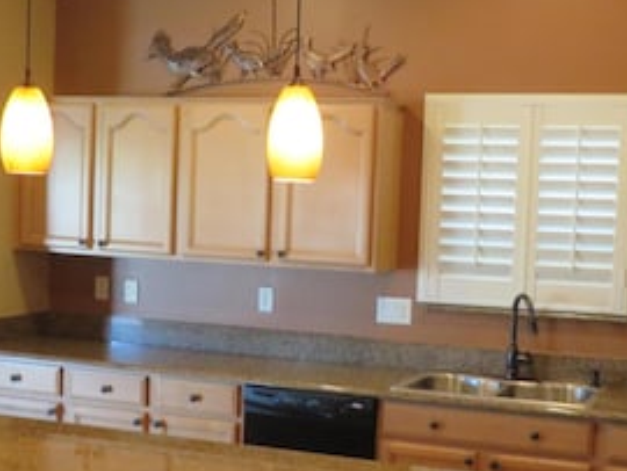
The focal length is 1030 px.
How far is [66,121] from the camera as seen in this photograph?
4909 millimetres

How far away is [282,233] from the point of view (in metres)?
4.48

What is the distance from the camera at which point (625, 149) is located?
13.6 ft

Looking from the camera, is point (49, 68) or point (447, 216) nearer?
point (447, 216)

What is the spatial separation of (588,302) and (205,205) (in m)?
1.73

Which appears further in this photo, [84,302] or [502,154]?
[84,302]

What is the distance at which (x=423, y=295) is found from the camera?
4.47 meters

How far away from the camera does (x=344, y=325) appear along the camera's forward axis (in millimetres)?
4705

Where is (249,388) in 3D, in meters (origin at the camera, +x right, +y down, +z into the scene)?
(-0.26, 0.63, 4.22)

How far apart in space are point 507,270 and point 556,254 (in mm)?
215

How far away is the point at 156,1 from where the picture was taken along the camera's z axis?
5023 mm

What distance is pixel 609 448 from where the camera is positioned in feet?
12.3

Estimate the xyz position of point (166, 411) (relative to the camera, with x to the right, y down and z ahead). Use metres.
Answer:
(-0.63, 0.76, 4.40)

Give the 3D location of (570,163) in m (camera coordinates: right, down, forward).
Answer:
(1.06, -0.30, 4.21)

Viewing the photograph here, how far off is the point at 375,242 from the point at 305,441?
89 centimetres

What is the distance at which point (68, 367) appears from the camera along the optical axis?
4.61 meters

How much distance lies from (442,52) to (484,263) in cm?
95

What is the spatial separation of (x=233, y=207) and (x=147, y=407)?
948mm

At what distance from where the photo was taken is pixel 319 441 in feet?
13.5

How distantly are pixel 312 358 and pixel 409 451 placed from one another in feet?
2.91
